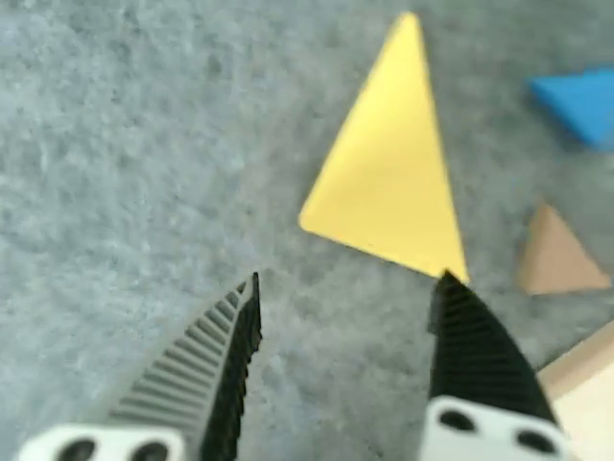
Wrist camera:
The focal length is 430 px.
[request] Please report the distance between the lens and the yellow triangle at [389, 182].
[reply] The depth is 5.6 inches.
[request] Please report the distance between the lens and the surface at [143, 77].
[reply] The depth is 5.0 inches.
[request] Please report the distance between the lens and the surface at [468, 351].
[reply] The depth is 3.6 inches.
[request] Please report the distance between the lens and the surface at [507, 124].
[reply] The depth is 5.2 inches.
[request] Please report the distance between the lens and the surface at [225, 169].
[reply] The depth is 5.5 inches.
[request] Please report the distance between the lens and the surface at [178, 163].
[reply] The depth is 5.4 inches.
